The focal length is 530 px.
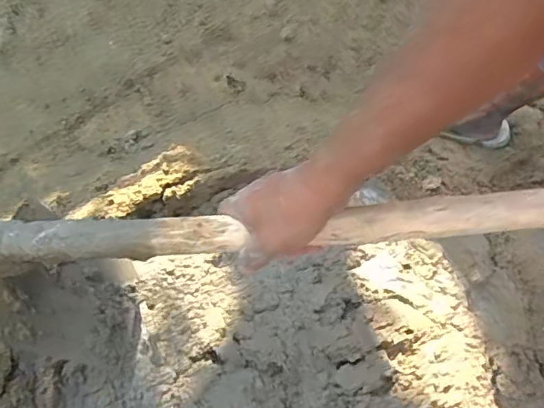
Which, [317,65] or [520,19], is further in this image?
[317,65]

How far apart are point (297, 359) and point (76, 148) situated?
27.62 inches

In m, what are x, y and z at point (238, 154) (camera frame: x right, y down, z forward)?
(-0.057, -0.085, 0.911)

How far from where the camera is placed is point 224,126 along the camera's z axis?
1.05 m

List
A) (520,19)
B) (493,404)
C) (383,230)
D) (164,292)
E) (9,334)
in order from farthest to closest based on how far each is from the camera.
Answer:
(164,292) > (493,404) > (9,334) > (383,230) > (520,19)

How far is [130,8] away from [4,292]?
902mm

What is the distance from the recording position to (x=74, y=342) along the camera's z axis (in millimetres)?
679

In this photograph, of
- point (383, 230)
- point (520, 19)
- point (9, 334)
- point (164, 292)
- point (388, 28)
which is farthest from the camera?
point (388, 28)

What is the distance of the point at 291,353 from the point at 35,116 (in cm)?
83.2

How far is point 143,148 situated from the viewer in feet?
3.73

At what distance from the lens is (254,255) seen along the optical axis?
490 mm

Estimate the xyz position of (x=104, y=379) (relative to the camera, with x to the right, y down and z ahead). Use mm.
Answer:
(-246, 258, 782)

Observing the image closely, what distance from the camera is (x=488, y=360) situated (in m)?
0.75

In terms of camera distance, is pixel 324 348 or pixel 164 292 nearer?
pixel 324 348

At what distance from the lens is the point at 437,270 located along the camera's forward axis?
32.79 inches

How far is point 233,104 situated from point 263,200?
72.4 cm

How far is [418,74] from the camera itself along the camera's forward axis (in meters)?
0.37

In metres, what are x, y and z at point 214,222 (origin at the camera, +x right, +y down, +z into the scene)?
(-0.055, 0.017, 0.514)

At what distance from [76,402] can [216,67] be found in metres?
0.78

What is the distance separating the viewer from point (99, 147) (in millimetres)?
1170

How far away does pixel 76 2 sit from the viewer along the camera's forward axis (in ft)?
4.32

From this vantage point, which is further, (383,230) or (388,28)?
(388,28)

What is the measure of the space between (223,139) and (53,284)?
0.42 meters
